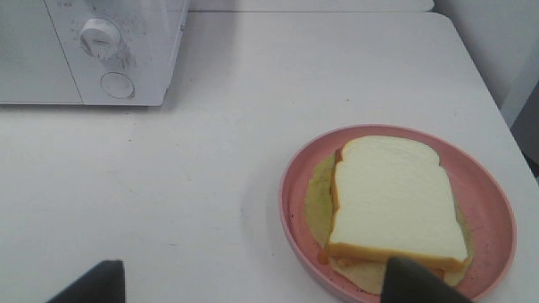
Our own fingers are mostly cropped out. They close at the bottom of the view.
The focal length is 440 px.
| sideways alignment to the square white-bread sandwich @ (396, 202) (cm) | 12.7 right |
| TCP lateral offset to the round pink plate @ (298, 202) (cm) | 4.9 right |
